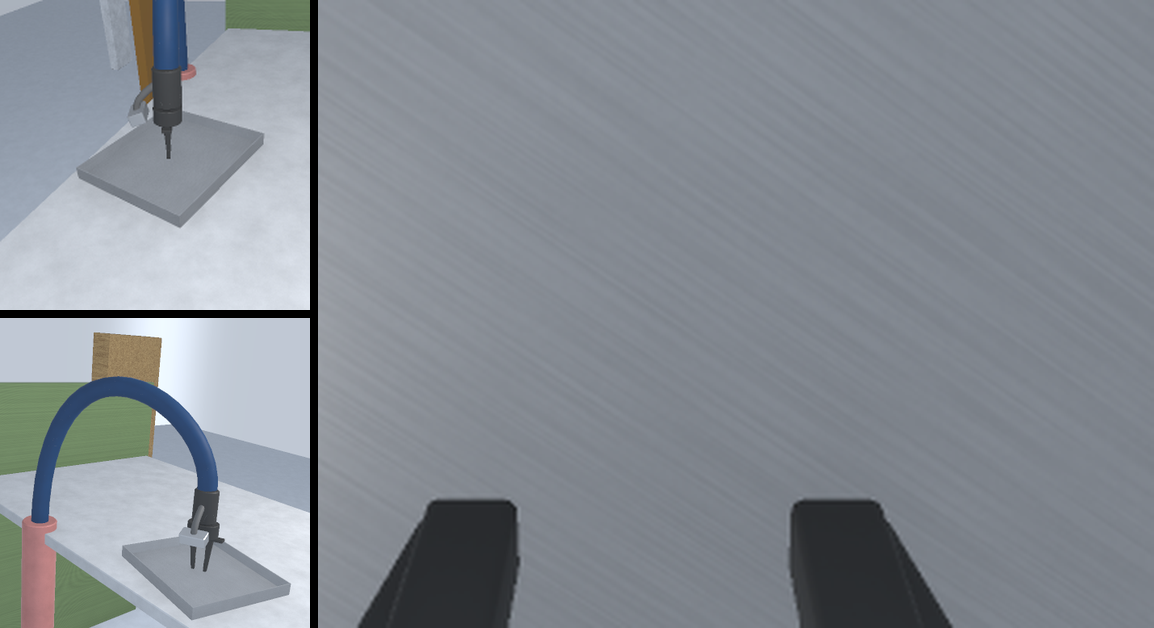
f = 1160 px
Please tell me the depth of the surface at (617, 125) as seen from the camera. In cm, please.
9.2
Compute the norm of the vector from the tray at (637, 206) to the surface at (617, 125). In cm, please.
0.7
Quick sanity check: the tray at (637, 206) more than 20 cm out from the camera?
no
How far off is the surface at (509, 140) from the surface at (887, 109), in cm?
3.1
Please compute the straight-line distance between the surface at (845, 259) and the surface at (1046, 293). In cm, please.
1.7
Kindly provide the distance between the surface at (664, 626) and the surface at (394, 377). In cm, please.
3.4
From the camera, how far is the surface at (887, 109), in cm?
9.3
